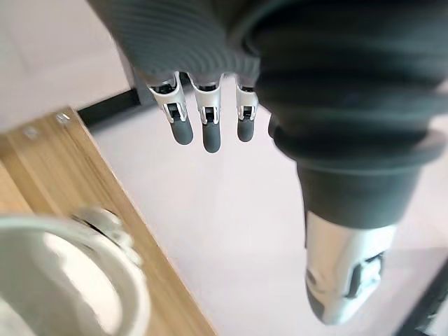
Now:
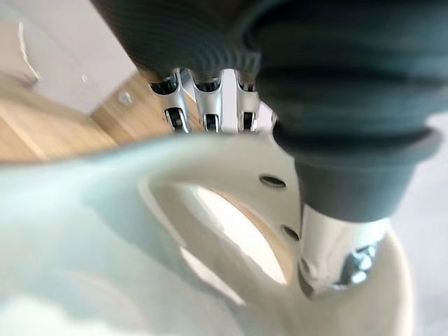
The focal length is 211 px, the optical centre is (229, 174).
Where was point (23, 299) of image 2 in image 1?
out of view
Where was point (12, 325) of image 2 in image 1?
out of view
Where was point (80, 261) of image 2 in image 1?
out of view
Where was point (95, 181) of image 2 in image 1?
out of view
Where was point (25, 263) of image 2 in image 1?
out of view
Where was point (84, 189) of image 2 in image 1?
out of view
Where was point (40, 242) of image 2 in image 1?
out of view
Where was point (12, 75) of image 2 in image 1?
out of view
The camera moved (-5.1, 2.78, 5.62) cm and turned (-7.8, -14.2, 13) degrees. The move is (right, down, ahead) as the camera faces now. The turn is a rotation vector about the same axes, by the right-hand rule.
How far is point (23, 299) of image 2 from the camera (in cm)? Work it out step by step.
In image 1: out of view, so can't triangulate
Depth ~ 8.1 cm
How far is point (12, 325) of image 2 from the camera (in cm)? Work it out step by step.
In image 1: out of view, so can't triangulate
Depth ~ 7.2 cm
